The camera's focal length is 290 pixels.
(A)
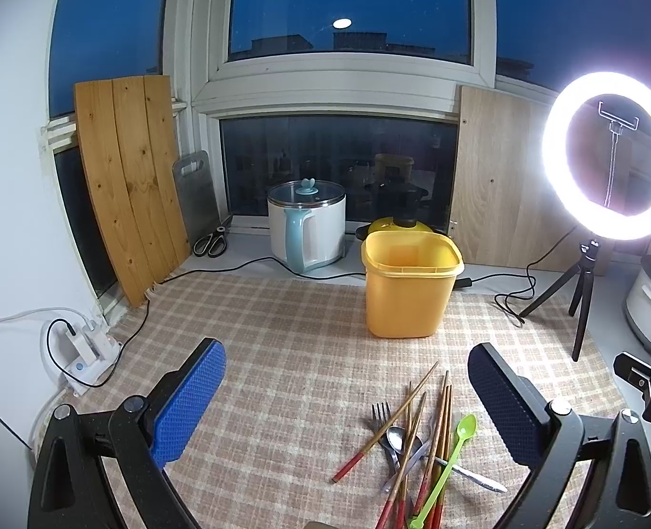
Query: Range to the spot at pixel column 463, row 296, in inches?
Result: 21.3 inches.
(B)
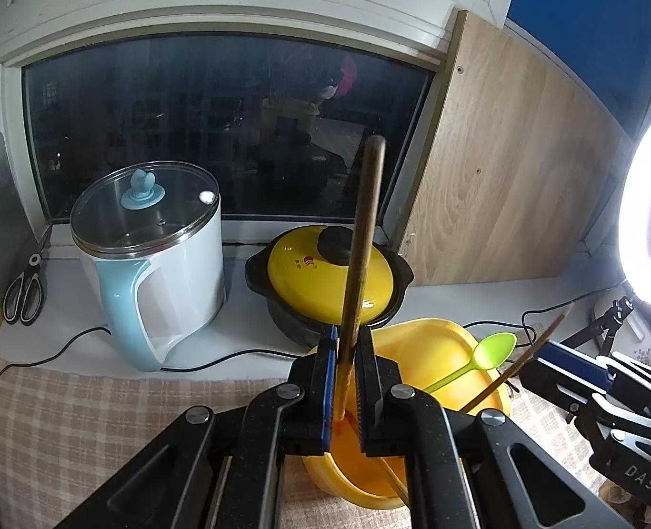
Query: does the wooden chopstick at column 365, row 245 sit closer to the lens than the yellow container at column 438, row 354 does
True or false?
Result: True.
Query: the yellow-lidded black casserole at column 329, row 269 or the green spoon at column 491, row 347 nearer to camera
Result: The green spoon.
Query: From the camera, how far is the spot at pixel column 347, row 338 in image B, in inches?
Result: 4.0 inches.
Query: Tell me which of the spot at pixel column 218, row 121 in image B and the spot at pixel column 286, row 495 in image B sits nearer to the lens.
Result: The spot at pixel column 286, row 495 in image B.
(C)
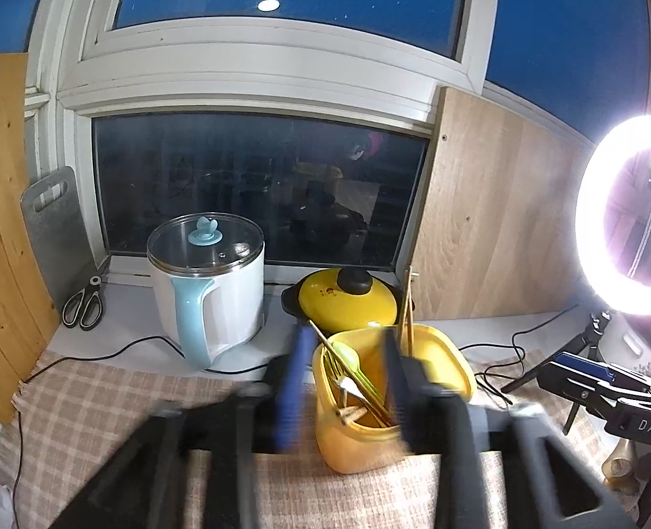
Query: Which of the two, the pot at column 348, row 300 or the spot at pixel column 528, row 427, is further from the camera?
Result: The pot at column 348, row 300.
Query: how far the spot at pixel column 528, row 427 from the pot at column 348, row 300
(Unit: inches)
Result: 13.2 inches.
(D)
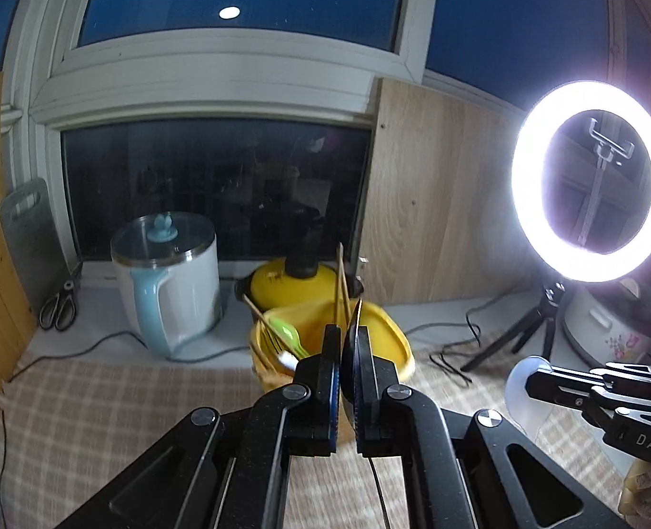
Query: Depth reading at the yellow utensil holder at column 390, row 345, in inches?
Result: 11.5 inches.
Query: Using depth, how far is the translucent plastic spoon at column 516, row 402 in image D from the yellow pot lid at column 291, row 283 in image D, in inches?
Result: 12.8 inches.
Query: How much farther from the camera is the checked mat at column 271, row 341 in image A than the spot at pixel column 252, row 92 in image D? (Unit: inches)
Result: 2.8 inches.
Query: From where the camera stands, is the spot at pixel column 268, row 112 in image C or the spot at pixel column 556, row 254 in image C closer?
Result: The spot at pixel column 268, row 112 in image C.
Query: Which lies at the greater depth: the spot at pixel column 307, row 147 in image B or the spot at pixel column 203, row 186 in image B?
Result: The spot at pixel column 307, row 147 in image B.
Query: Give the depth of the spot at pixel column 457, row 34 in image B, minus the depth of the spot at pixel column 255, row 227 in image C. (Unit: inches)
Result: -7.2 inches.
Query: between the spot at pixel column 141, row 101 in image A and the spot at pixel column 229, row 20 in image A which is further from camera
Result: The spot at pixel column 229, row 20 in image A.
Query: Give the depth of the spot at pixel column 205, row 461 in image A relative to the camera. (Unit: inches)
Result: 10.7 inches.
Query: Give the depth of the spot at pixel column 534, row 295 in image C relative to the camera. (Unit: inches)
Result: 22.3 inches.
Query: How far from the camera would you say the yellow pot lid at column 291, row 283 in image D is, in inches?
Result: 16.3 inches.
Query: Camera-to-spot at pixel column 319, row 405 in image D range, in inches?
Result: 2.9 inches.
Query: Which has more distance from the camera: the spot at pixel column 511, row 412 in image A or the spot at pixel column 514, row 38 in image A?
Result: The spot at pixel column 514, row 38 in image A.
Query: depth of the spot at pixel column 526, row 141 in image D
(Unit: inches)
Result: 10.1 inches.
